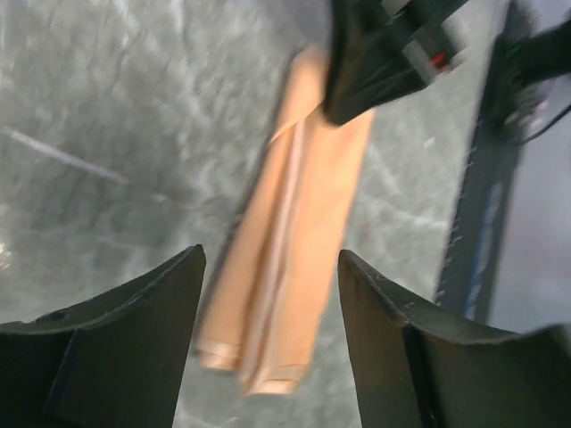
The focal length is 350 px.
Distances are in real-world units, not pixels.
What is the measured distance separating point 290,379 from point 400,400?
0.184m

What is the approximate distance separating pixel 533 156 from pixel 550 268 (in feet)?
0.617

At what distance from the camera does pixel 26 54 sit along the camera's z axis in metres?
0.179

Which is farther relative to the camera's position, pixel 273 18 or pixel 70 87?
pixel 273 18

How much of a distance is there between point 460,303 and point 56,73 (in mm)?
439

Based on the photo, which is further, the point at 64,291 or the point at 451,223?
the point at 451,223

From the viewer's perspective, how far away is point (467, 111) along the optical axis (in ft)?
1.386

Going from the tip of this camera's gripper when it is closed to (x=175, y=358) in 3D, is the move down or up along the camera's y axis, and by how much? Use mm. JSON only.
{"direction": "down", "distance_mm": 29}

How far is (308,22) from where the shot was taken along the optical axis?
0.284 meters

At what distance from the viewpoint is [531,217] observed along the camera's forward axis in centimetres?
51.9

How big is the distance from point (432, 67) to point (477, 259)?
0.292m

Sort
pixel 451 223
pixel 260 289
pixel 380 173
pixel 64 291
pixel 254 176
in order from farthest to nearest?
pixel 451 223 → pixel 380 173 → pixel 254 176 → pixel 260 289 → pixel 64 291

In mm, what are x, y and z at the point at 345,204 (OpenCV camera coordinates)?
(48, -9, 277)

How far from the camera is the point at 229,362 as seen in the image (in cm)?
22.3

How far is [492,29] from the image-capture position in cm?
45.8

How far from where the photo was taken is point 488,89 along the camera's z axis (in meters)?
0.451

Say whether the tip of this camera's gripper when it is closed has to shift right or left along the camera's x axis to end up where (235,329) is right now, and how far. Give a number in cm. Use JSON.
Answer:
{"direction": "left", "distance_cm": 2.5}

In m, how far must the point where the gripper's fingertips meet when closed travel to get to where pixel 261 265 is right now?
0.088

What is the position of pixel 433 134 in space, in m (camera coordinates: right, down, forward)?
(0.163, -0.090, 0.381)

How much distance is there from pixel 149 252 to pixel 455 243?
0.342m

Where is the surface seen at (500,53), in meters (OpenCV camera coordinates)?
(0.287, -0.217, 0.459)

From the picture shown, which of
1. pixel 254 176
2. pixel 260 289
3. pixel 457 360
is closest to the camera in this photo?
pixel 457 360

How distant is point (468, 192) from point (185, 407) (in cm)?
38.1

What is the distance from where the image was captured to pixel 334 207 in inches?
10.57

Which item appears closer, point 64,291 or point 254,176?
point 64,291

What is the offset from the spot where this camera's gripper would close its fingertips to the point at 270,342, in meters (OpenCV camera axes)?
(-0.003, 0.064, 0.075)

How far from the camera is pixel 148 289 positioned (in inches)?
3.79
